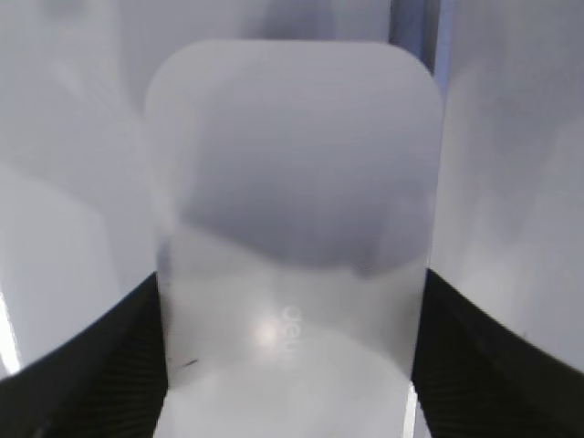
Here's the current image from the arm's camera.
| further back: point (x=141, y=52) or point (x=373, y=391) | Point (x=141, y=52). |
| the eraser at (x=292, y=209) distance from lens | 0.096 metres. |
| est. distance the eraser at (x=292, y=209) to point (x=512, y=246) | 0.115 metres. |
